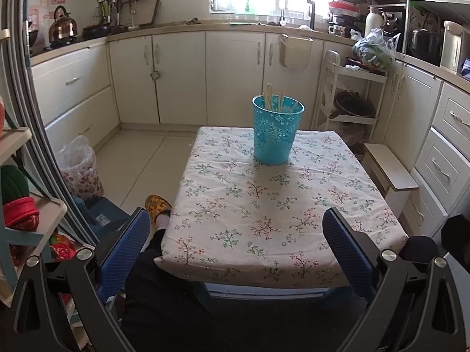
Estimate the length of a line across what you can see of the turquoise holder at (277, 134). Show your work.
True size ≈ 10.5 cm
Edge pixels: (254, 129), (296, 131)
Size in the image = √((296 − 254)² + (131 − 129)²) = 42 px
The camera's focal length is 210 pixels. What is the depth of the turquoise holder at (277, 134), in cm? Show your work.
Depth = focal length × true size ÷ size in the image = 210 × 10.5 ÷ 42 = 52.5 cm
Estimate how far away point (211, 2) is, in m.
1.484
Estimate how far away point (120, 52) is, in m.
1.232
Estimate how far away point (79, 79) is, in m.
1.008
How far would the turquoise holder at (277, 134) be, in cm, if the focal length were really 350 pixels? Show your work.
Depth = focal length × true size ÷ size in the image = 350 × 10.5 ÷ 42 = 87.5 cm
